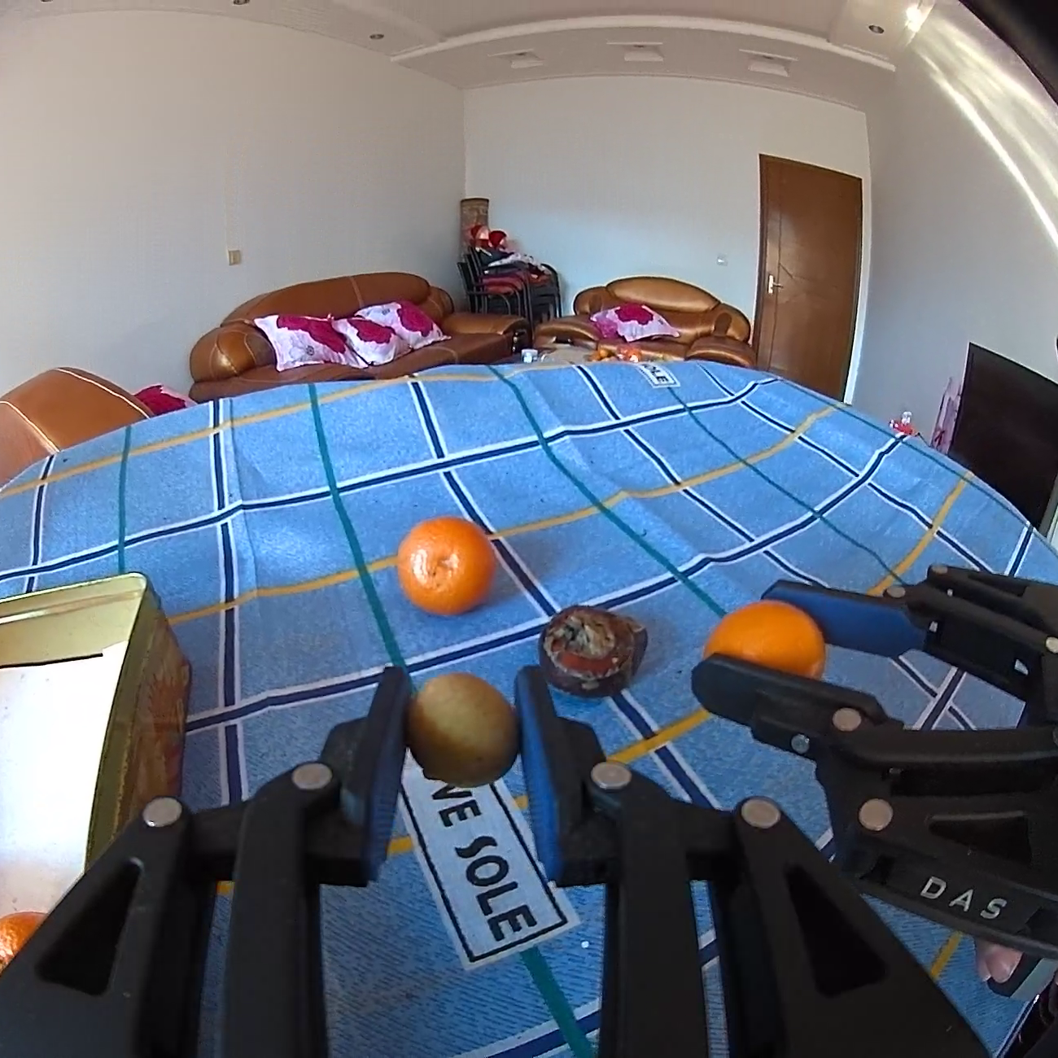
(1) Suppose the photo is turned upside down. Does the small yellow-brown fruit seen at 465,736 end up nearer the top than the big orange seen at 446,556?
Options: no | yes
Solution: yes
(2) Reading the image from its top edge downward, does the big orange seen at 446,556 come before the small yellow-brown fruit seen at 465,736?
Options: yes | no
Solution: yes
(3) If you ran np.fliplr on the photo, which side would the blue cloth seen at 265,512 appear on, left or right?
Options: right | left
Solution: right
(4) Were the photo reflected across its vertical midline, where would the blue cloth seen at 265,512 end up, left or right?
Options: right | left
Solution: right
